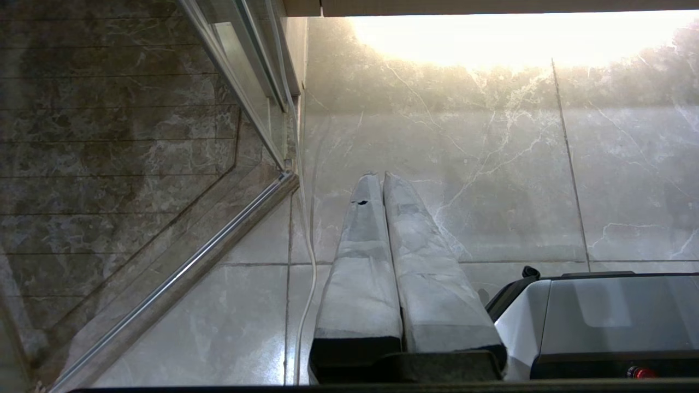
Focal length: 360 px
- camera proximity the spot at (71,49) vs the spot at (111,334): spot at (111,334)
- est. distance the spot at (672,50) to the spot at (111,334) (m): 1.292
- the spot at (64,158) depth (from camera) (m): 0.711
- distance between the spot at (629,163) and the spot at (391,76) (m): 0.531
- distance between the spot at (71,49) and the spot at (120,102) (m): 0.186
- depth of the spot at (391,76) (m): 0.786
- the spot at (120,102) depth from viewpoint (m): 0.747
